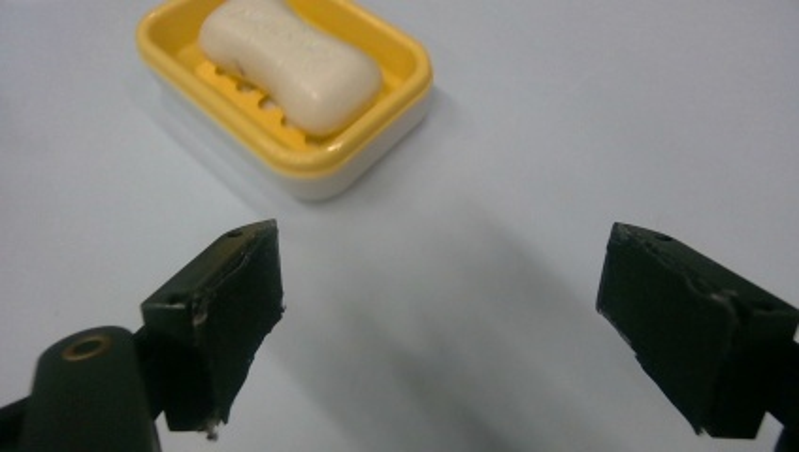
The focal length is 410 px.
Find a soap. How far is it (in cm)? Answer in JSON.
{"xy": [291, 61], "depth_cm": 18.0}
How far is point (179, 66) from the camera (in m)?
0.185
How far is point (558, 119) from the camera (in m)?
0.226
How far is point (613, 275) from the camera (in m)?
0.087
